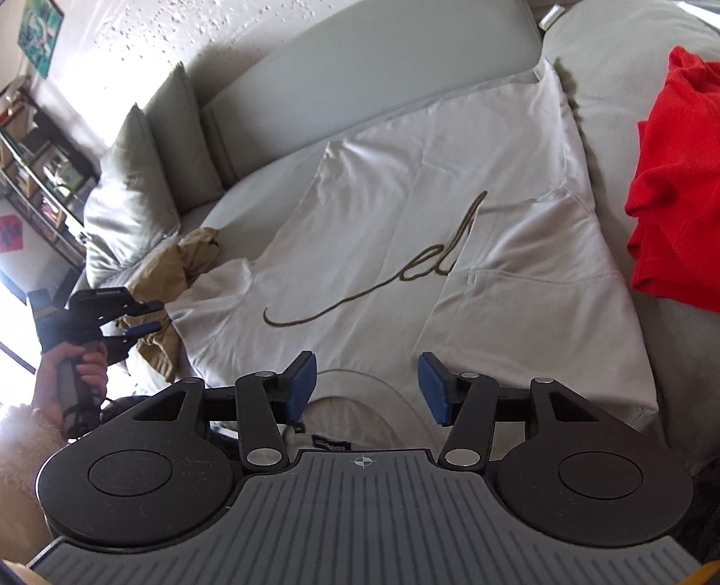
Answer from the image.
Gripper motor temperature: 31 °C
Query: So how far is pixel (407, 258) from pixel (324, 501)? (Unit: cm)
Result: 25.3
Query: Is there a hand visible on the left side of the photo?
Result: Yes, a hand is visible on the left, holding a black gripper device.
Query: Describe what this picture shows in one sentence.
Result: A white garment with a brown cord lying on it is spread out on a grey sofa, with a red cloth to the right, a tan garment to the left, and a person's hand holding another gripper at the left edge.
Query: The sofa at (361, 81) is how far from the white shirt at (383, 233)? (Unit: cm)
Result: 43.7
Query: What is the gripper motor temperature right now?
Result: The gripper motor temperature is 31 °C.
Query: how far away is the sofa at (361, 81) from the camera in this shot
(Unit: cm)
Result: 58.2
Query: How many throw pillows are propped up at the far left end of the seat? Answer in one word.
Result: Two
